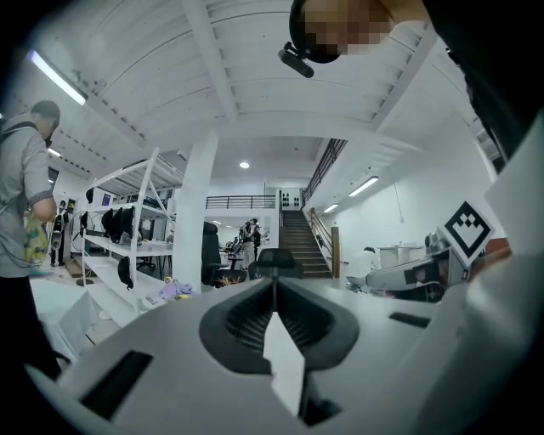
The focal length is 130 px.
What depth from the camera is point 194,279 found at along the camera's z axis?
1.16 m

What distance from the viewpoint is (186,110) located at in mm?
1226

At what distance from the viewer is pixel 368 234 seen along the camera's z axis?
10.571 feet

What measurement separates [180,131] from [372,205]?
181.38 inches

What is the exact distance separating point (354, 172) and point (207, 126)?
312.7cm

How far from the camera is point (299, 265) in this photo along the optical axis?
3.742 ft

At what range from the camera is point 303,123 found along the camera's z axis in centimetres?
138.2

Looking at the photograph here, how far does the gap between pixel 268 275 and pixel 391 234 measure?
3.10 metres

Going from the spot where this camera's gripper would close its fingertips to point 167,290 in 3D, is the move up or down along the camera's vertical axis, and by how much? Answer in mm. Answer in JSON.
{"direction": "down", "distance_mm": 532}

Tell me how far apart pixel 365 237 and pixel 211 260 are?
4.03 meters

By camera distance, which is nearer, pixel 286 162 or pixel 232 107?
pixel 232 107

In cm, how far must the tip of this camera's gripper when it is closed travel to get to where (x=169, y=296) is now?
112.1

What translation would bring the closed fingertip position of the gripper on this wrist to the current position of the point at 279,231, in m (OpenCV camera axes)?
(0.138, 0.287, 2.898)

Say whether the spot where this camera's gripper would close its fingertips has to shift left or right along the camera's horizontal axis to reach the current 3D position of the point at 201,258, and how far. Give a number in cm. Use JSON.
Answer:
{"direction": "left", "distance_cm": 88.8}

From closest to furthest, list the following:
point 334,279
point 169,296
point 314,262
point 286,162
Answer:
point 169,296, point 334,279, point 314,262, point 286,162

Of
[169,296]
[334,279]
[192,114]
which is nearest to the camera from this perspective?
[169,296]

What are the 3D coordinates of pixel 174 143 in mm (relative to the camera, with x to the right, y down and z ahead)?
(-1450, -1096, 1455)

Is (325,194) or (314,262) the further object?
(325,194)

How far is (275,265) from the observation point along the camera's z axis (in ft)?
3.69

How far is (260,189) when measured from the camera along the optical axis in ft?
24.57

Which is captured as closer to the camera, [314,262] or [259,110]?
[259,110]

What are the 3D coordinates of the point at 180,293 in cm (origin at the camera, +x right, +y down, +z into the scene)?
(-73.9, 61.2, 80.1)

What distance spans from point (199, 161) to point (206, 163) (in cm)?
11.3

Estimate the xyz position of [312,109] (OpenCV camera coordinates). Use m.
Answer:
(0.504, -1.391, 1.315)

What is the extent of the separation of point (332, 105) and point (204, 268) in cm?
255.2

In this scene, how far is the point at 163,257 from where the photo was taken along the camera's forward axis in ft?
8.61

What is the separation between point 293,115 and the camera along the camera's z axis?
4.574ft
